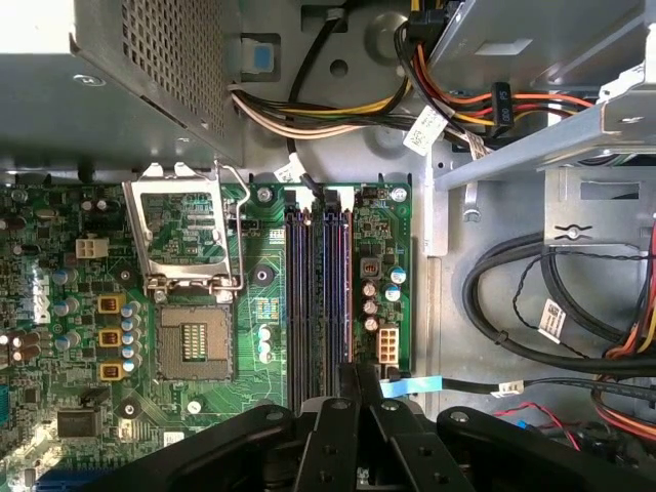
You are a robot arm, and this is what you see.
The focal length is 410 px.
- To slide the empty processor socket toward the centre of the photo, which side of it should you push on, right or left?
- Left.
- If only the left half of the picture were blacked out, would the empty processor socket be mostly blacked out too?
- Yes.
- Of the two sideways gaps around the motherboard seen at 92,308, is the gap to the left border the smaller one?
- Yes.
